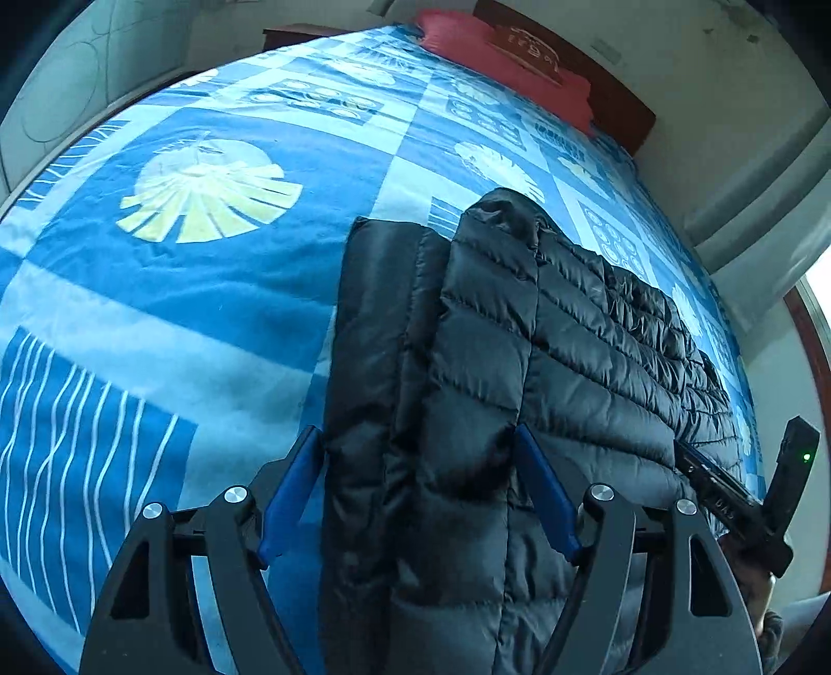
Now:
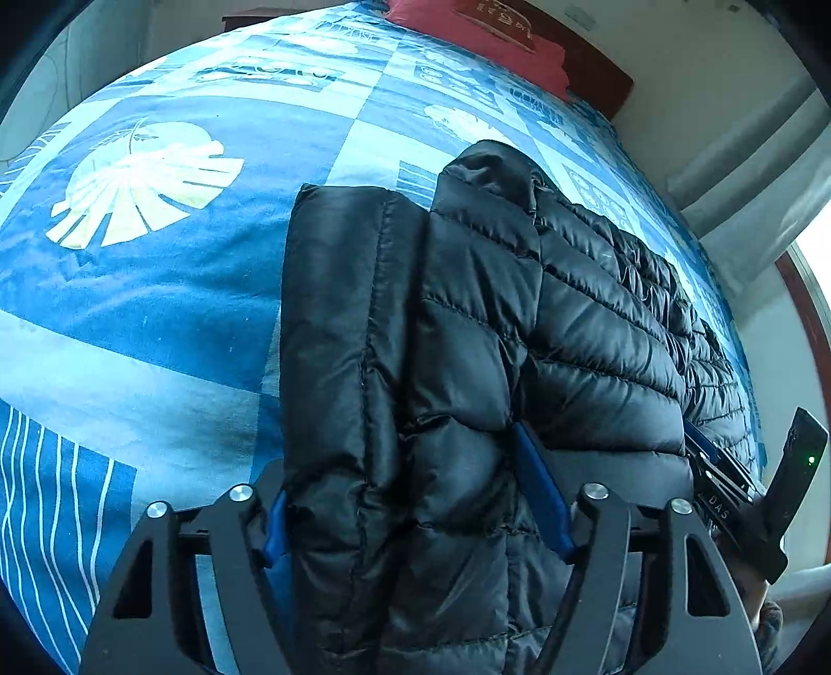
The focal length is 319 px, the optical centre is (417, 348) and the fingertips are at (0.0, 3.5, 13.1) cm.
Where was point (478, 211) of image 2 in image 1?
[489, 243]
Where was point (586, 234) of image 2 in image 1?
[580, 270]
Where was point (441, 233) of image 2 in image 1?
[459, 256]
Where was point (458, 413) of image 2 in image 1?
[468, 399]
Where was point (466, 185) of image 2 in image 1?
[481, 223]
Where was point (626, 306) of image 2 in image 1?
[607, 332]
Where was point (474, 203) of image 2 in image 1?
[486, 237]
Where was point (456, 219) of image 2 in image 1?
[471, 247]
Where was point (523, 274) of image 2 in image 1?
[523, 291]
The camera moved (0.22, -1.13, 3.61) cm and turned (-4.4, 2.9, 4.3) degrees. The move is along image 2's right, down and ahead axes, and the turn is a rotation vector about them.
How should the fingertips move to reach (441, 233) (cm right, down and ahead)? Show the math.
Match in image 1: (459, 256)
Lens distortion: small
Without the rotation = (459, 256) rotated by (4.4, -2.9, -4.3) degrees = (435, 227)
Parallax in x = 435 - 441 = -6 px, too small to triangulate
Depth by eye: about 11.1 cm
Right of the camera: about 0.9 cm
Down from the camera: about -4.2 cm
From the fingertips = (right, down, depth) - fingertips = (0.9, -4.2, 11.1) - (0.0, 3.5, 13.1) = (0.9, -7.7, -2.0) cm
Between the fingers? no
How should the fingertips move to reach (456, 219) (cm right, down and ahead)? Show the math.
Match in image 1: (471, 247)
Lens distortion: small
Without the rotation = (471, 247) rotated by (4.4, -2.9, -4.3) degrees = (447, 217)
Parallax in x = 447 - 456 = -9 px, too small to triangulate
Depth by eye: about 11.7 cm
Right of the camera: about 1.6 cm
Down from the camera: about -5.0 cm
From the fingertips = (right, down, depth) - fingertips = (1.6, -5.0, 11.7) - (0.0, 3.5, 13.1) = (1.6, -8.5, -1.4) cm
Between the fingers? no
